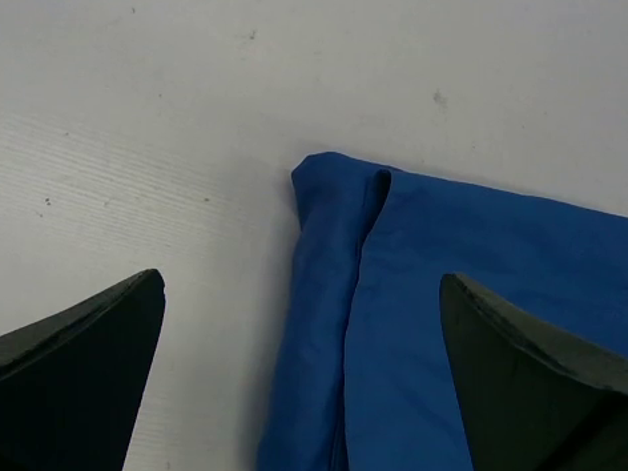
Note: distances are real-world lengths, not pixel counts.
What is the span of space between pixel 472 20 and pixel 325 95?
19.4 centimetres

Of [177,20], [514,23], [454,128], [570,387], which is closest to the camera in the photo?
[570,387]

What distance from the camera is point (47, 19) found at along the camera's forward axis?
0.374 metres

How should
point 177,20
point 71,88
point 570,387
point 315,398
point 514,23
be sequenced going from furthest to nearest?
point 514,23, point 177,20, point 71,88, point 315,398, point 570,387

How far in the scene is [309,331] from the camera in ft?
1.194

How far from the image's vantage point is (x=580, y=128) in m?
0.577

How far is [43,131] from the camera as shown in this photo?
0.370 m

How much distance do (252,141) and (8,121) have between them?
6.91 inches

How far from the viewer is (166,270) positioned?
1.308ft

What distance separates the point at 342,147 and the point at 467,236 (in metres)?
0.139

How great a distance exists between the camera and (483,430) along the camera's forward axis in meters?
0.112

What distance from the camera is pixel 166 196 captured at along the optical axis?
15.80 inches

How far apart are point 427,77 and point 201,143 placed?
0.231 m

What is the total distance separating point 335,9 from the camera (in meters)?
0.465

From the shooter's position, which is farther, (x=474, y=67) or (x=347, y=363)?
(x=474, y=67)

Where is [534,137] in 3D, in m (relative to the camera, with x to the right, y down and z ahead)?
(0.234, -0.104, 0.549)

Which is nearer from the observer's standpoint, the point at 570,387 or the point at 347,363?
the point at 570,387

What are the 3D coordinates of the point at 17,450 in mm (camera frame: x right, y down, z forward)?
(-45, 33, 80)

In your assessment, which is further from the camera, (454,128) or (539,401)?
(454,128)

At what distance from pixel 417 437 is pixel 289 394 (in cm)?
9.8

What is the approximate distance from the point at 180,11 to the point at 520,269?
0.340m

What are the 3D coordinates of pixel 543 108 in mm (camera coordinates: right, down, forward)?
(248, -137, 556)

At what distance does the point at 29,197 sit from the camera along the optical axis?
0.365m
